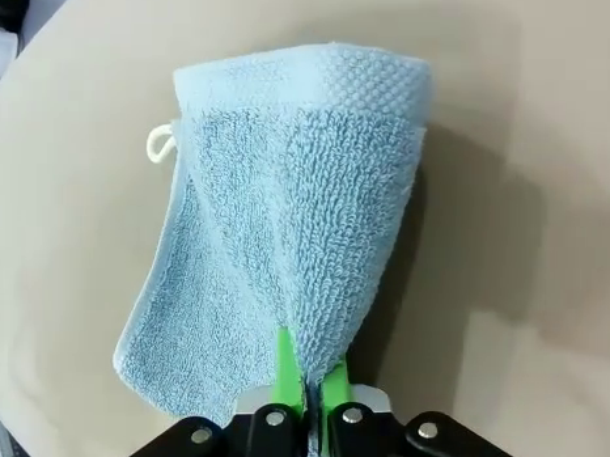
Tell me how far into the scene the spot at pixel column 11, row 0 sits, measured from the camera. I need it in mm. 3029
Which sits in front relative to the camera, the spot at pixel column 594, row 406 or the spot at pixel column 117, row 147? spot at pixel column 594, row 406
The spot at pixel column 11, row 0 and the spot at pixel column 47, row 125: distance in mm? 3771
Looking at this photo, what's the depth of the spot at pixel column 47, row 125 in mm? 445
Please compute the straight-line distance between the spot at pixel column 592, row 259 and the spot at pixel column 16, row 219. I need it in mm. 608
How far are the spot at pixel column 364, row 337 and the spot at pixel column 594, row 406 from each other in mm? 105
depth from camera for the spot at pixel column 16, row 219
I need it in mm. 531
